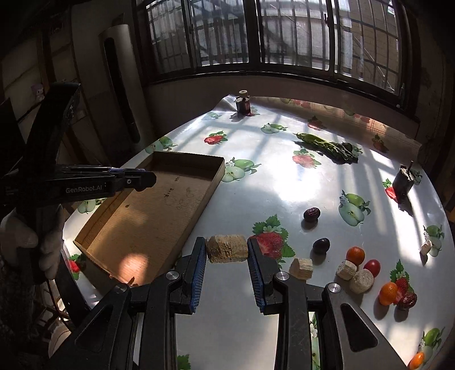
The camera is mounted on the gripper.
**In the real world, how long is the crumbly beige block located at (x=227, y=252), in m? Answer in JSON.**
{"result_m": 0.027}

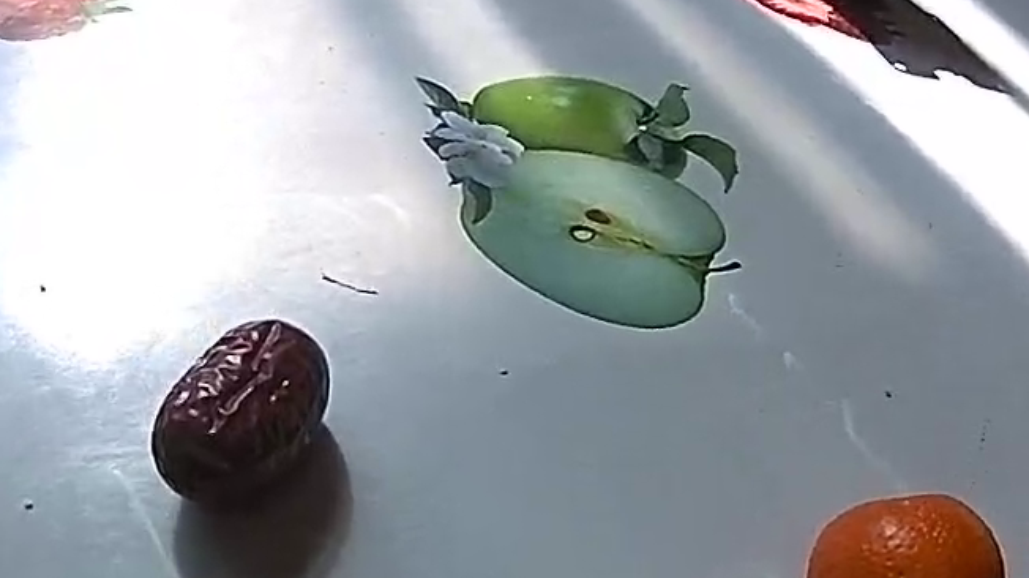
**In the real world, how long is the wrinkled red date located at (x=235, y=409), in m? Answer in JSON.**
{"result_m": 0.030}

